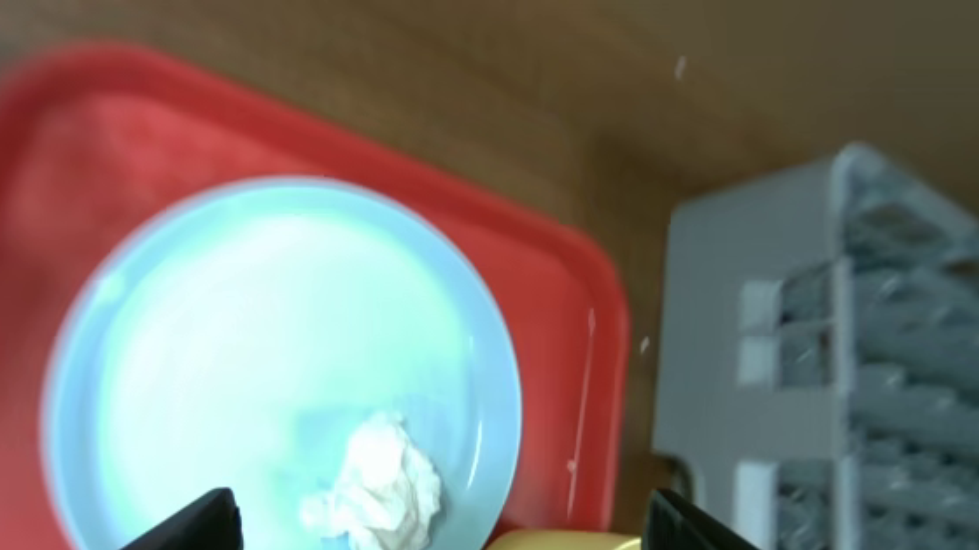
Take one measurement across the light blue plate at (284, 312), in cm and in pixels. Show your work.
True span ≈ 18.4 cm
Edge pixels: (44, 403), (521, 403)
Apparent span = 521 - 44 = 477 px
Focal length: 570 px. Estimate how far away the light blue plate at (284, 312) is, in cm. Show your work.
Depth = focal length · true span / apparent span = 570 · 18.4 / 477 = 22.0 cm
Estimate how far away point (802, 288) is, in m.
0.29
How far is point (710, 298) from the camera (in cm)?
32.3
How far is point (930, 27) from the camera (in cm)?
34.0
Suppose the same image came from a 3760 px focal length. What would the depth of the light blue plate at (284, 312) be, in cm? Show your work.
Depth = focal length · true span / apparent span = 3760 · 18.4 / 477 = 145.0 cm
